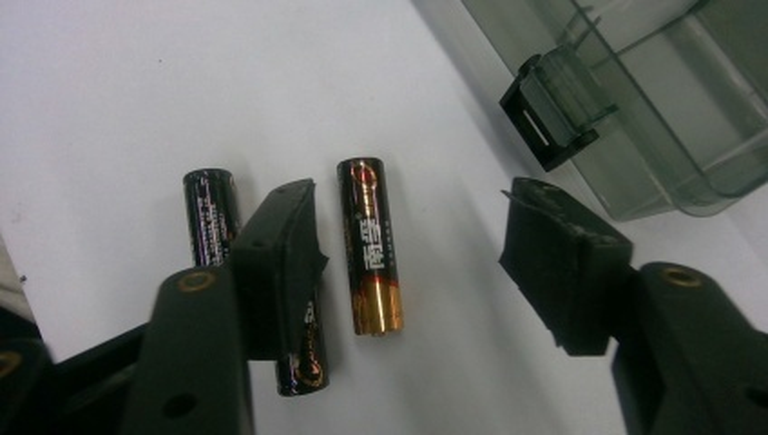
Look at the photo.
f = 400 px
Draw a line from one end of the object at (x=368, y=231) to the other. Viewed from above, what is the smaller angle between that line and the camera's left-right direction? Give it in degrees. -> 83
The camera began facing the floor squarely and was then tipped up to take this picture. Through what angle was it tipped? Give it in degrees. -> 9
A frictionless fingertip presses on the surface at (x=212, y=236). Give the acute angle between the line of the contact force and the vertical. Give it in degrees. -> 9
